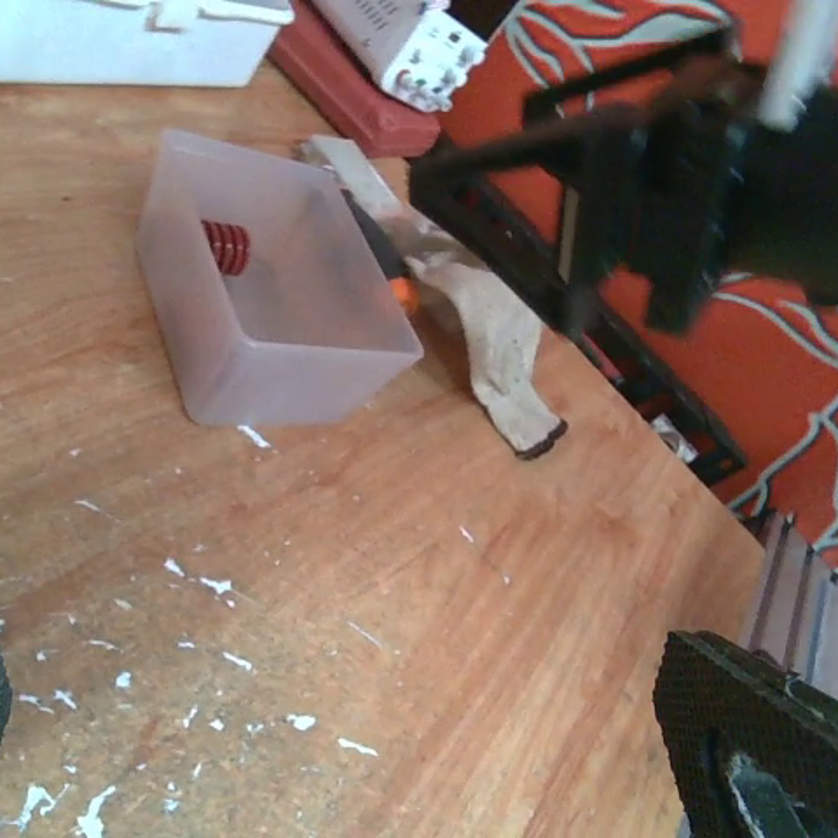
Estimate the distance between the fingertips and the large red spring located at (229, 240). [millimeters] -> 329 millimeters
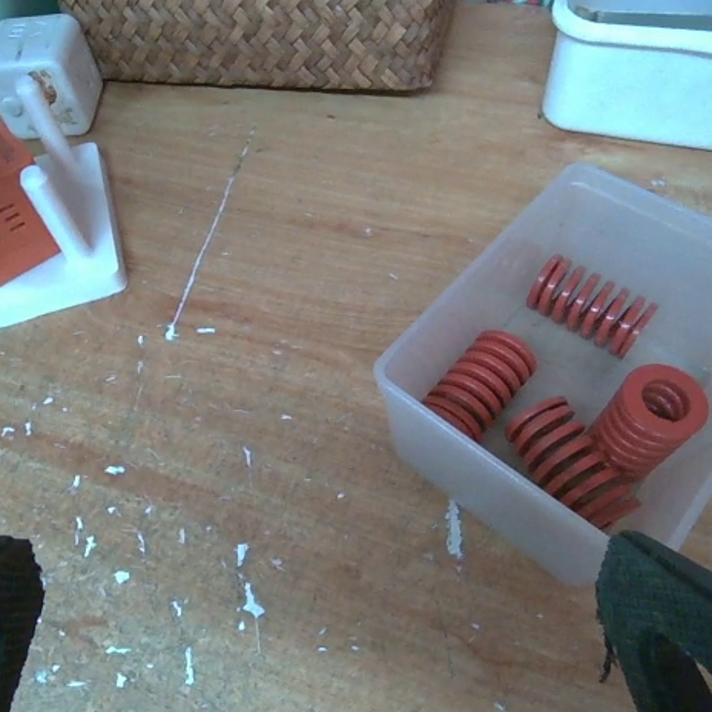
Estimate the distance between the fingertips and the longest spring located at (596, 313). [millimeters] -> 223 millimeters
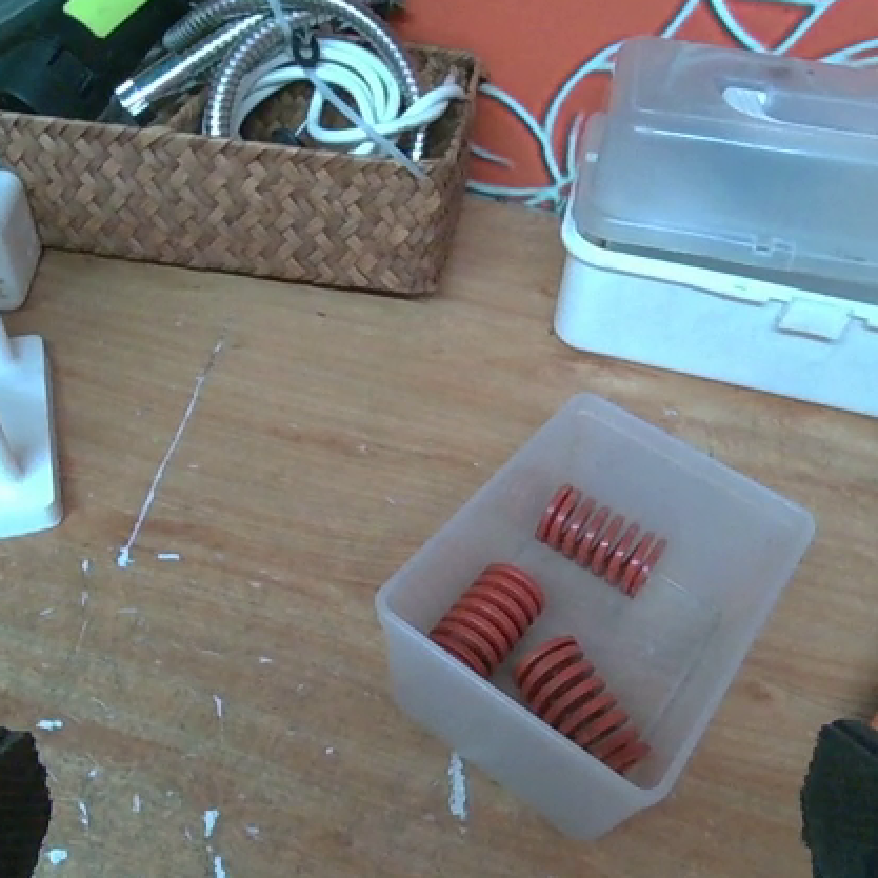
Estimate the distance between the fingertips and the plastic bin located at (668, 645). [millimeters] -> 281 millimeters
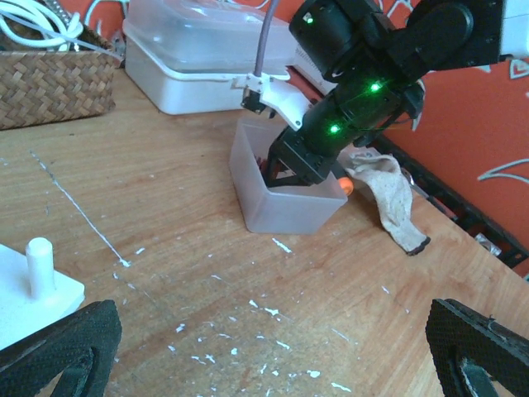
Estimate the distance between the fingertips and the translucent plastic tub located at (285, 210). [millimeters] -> 260 millimeters
